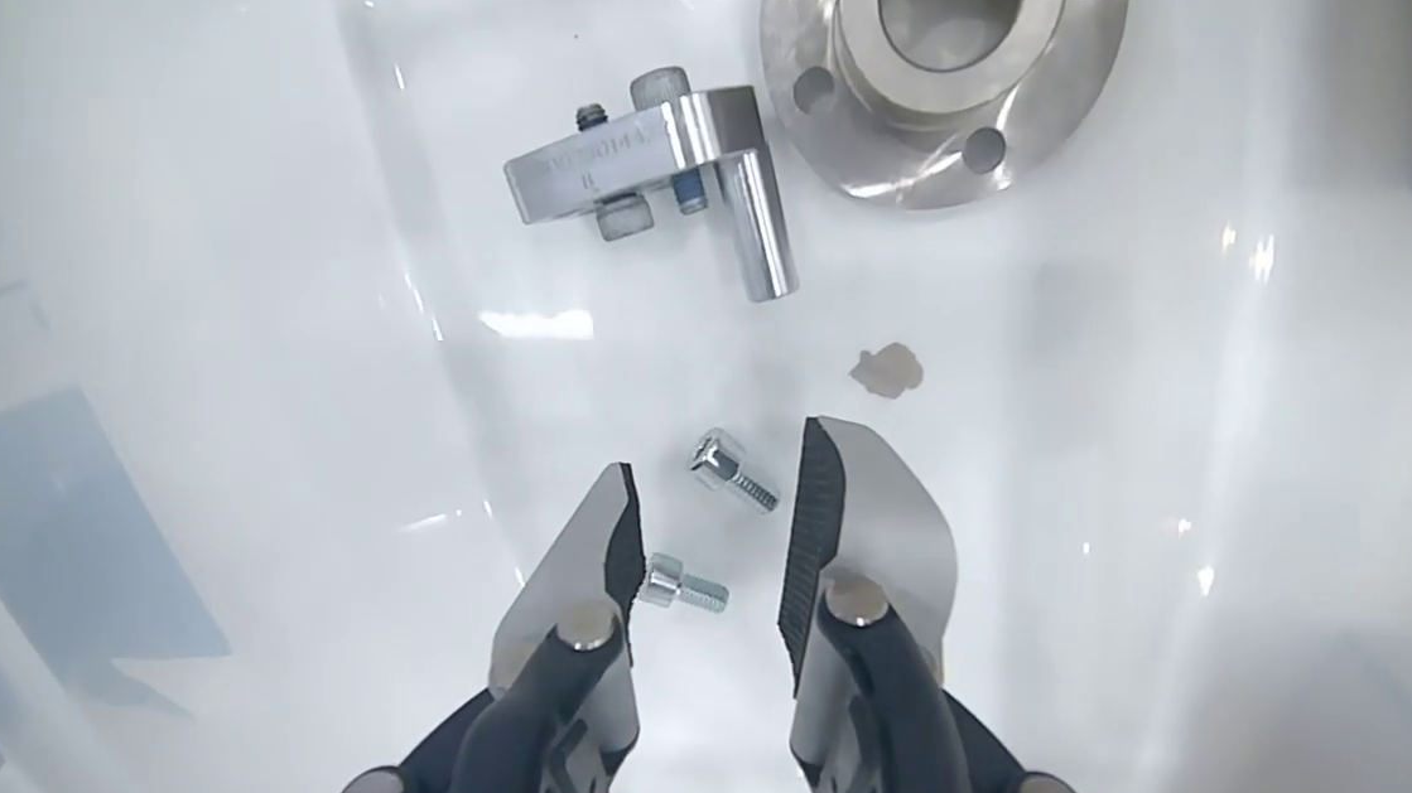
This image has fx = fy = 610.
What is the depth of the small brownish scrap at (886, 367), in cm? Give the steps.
Physical size ≈ 1.3 cm
Opposite edges: (864, 349), (912, 389)
Size in the image = √((912 − 864)² + (389 − 349)²) = 62 px
Distance from the camera = focal length × physical size ÷ size in the image = 610 × 1.3 ÷ 62 = 12.8 cm
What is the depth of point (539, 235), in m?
0.131
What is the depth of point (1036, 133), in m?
0.099
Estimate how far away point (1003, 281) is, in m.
0.117
